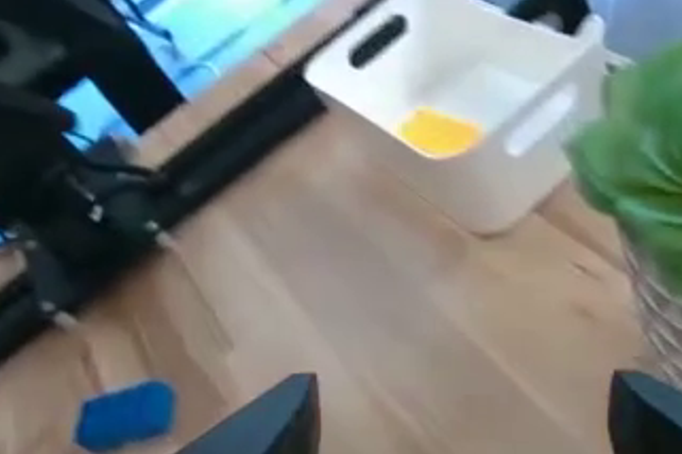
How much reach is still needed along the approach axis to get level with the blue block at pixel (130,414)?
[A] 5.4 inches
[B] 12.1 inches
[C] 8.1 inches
B
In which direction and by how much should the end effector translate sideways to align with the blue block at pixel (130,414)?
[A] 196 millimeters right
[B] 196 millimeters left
B
